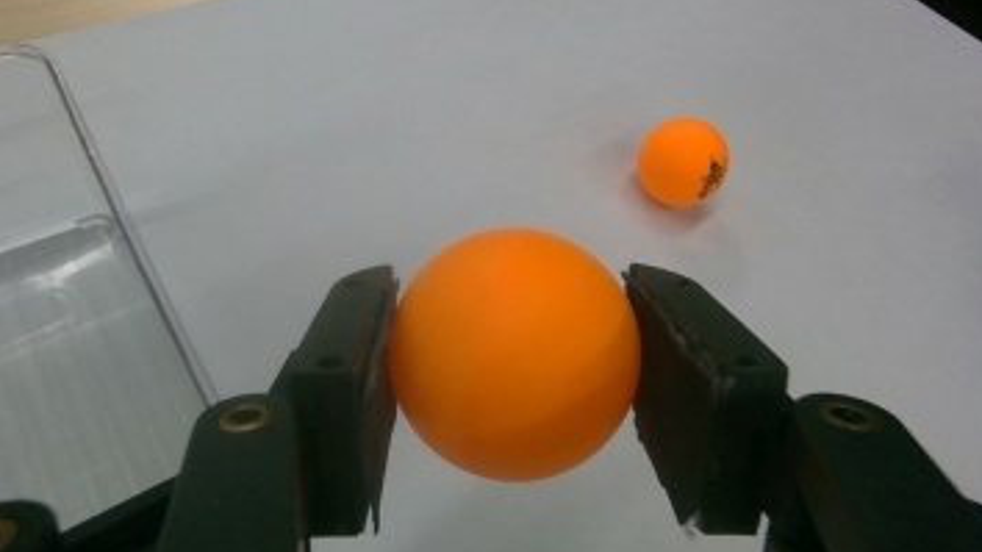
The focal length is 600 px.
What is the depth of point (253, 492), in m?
0.06
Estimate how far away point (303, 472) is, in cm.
7.2
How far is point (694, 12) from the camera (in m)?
0.38
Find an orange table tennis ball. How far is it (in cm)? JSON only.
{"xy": [514, 339], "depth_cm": 7.1}
